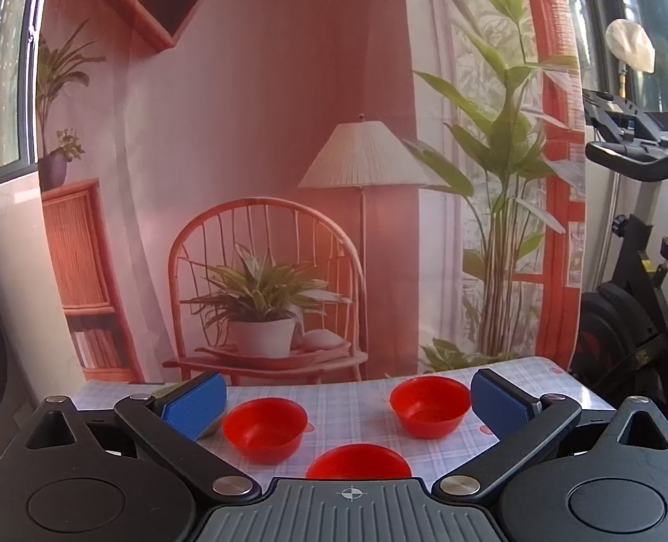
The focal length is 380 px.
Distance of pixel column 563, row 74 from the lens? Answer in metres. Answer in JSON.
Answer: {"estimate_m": 0.628}
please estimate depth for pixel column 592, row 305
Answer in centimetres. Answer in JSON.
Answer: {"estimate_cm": 82.4}
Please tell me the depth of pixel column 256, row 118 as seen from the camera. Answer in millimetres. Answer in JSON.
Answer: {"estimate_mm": 665}
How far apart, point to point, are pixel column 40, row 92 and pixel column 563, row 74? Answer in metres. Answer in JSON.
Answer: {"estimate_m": 1.163}
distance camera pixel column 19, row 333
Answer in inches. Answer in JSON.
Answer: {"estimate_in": 45.2}
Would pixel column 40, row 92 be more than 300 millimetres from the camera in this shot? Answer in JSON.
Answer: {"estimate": true}
